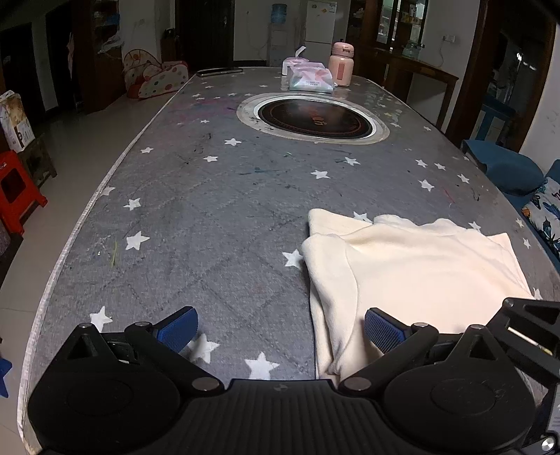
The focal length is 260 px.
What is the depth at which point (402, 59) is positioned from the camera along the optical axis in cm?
159.1

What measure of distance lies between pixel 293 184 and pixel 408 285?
0.586 feet

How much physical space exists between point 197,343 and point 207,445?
145 mm

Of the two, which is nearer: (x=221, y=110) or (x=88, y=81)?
(x=221, y=110)

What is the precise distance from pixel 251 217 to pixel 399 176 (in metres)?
0.232

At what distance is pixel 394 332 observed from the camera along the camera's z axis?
0.344 ft

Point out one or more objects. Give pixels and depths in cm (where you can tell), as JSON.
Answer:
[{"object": "red stool", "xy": [14, 189]}, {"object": "round hob", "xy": [315, 119], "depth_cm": 47.7}, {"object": "grey star-patterned table", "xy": [210, 210], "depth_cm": 26.7}, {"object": "tissue pack", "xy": [312, 79], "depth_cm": 58.9}, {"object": "pink bottle", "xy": [341, 68], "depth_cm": 65.5}, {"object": "blue chair", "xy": [504, 168]}]

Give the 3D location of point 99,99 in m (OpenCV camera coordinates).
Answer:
(-2.424, -1.962, 2.412)

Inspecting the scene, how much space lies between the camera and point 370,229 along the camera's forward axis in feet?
0.764

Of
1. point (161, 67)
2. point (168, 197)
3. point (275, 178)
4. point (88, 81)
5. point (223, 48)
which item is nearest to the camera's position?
point (168, 197)

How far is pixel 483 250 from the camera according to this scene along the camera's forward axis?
0.738ft

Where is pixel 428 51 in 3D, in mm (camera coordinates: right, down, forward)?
(1578, -2096, 1858)

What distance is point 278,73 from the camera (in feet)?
2.538

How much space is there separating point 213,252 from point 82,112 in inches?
160.50

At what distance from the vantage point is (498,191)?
1.220 feet

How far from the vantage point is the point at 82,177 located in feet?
4.736

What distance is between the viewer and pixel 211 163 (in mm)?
329

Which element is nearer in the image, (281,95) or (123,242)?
(123,242)
